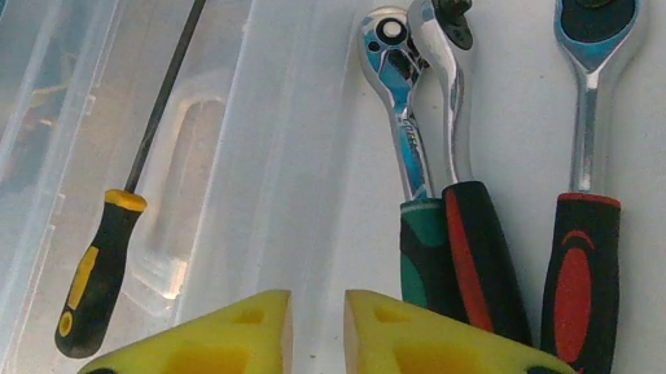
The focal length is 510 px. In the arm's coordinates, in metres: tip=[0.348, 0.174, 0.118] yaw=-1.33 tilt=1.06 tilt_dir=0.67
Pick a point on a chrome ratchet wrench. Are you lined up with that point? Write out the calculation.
Chrome ratchet wrench: at (600, 18)
Spot straight below the gripper: (507, 340)
Offset right in the picture ≈ 0.054 m
Offset up in the picture ≈ 0.098 m
Picture right, in the arm's axes = (cos(yaw), sin(yaw)) = (cos(-1.33), sin(-1.33)) = (0.238, -0.971)
Picture up, in the arm's axes = (-sin(yaw), cos(yaw)) = (0.971, 0.238)
Move = offset right · picture right + offset up · picture up = 0.054 · (0.238, -0.971) + 0.098 · (0.971, 0.238) = (0.108, -0.029) m
Target = tip + move = (0.348, 0.174) + (0.108, -0.029) = (0.456, 0.145) m
Length of the move = √(0.108² + (-0.029)²) = 0.112 m
Lined up (within 0.02 m)? 0.112 ≥ 0.02, so no
